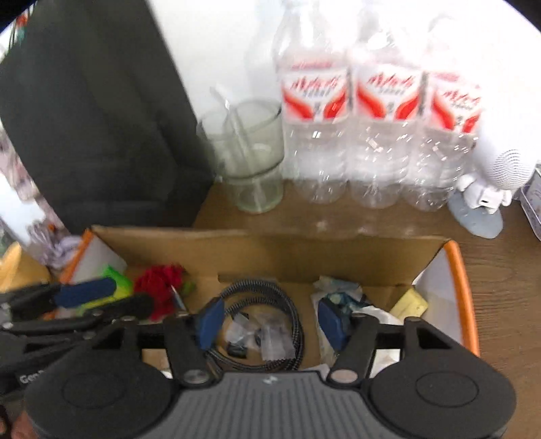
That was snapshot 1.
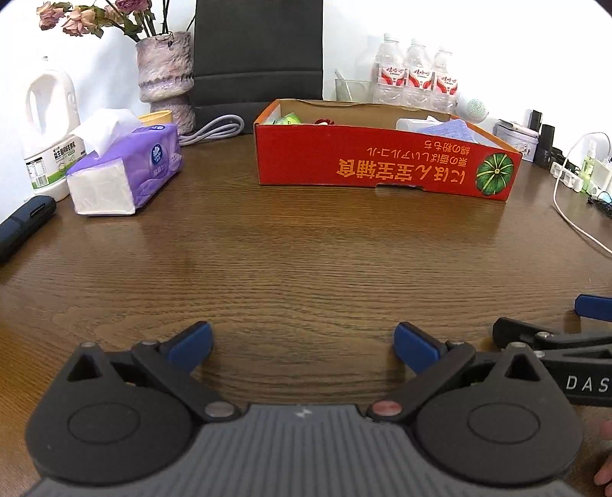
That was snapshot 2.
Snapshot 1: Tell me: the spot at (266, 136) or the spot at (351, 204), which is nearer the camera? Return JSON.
{"estimate": "spot at (266, 136)"}
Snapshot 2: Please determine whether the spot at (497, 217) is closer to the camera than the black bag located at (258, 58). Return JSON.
{"estimate": true}
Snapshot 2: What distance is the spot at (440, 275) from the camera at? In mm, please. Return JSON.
{"estimate_mm": 195}
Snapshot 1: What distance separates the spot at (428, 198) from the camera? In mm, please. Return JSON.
{"estimate_mm": 244}
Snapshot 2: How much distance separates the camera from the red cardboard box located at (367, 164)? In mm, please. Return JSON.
{"estimate_mm": 288}
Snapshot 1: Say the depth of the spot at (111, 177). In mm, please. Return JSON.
{"estimate_mm": 229}
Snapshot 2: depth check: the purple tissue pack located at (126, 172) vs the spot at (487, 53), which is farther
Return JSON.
{"estimate": "spot at (487, 53)"}
